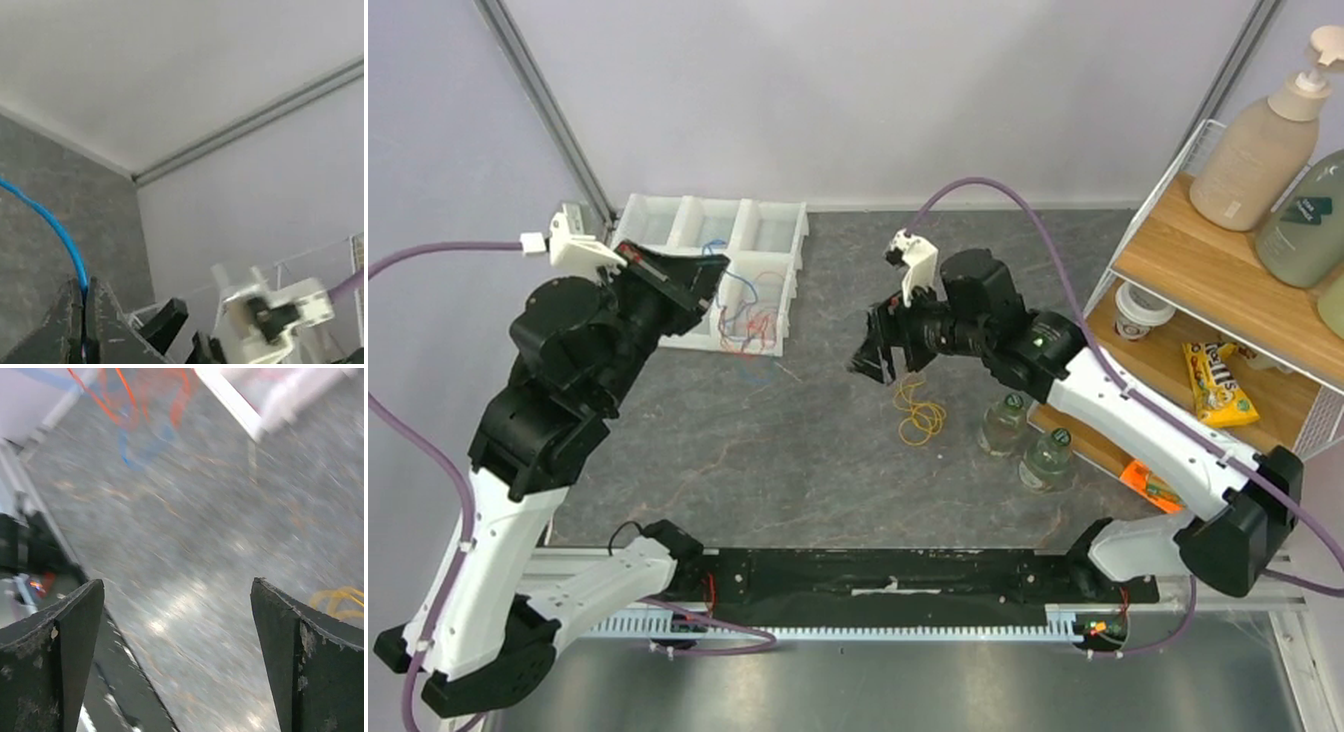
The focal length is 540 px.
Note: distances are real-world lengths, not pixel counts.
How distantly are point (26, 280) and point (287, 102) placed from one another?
0.572m

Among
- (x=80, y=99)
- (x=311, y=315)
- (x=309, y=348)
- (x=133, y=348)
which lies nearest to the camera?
(x=133, y=348)

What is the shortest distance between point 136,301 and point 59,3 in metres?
0.515

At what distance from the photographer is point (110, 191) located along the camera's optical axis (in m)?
1.032

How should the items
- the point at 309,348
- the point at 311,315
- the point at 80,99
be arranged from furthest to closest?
1. the point at 80,99
2. the point at 309,348
3. the point at 311,315

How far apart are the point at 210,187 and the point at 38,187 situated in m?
0.359

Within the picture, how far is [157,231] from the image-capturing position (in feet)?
3.558

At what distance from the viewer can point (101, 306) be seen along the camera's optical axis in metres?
0.118

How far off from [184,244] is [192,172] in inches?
5.77

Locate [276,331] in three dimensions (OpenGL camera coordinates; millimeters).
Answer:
(54, -86, -316)

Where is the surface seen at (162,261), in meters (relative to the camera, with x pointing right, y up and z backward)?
(-0.039, -0.156, -1.055)

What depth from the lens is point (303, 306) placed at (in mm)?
314

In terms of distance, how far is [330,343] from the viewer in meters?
0.698

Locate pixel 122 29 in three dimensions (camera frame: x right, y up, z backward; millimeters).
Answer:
(-87, 220, -796)

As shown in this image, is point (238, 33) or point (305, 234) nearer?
point (238, 33)

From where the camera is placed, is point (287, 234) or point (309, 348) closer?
point (309, 348)

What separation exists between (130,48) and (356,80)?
1.326 ft

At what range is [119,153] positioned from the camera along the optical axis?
1079mm

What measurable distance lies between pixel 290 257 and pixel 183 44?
39.3 centimetres

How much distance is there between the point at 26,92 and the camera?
862 millimetres

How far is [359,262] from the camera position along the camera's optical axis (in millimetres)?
624

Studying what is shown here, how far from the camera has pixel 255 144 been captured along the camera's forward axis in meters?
1.056

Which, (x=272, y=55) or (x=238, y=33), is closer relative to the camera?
(x=238, y=33)
